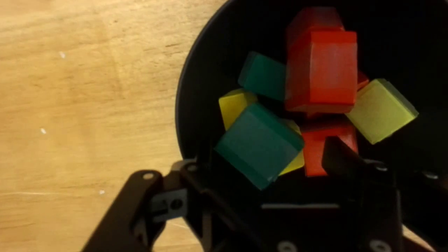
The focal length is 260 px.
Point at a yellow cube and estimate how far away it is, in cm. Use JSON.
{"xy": [381, 110], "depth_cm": 16.5}
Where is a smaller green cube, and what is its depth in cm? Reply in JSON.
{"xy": [264, 76], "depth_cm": 17.0}
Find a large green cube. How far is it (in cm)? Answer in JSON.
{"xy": [260, 145], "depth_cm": 15.0}
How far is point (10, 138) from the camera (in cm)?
23.8
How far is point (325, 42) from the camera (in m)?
0.133
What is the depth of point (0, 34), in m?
0.212
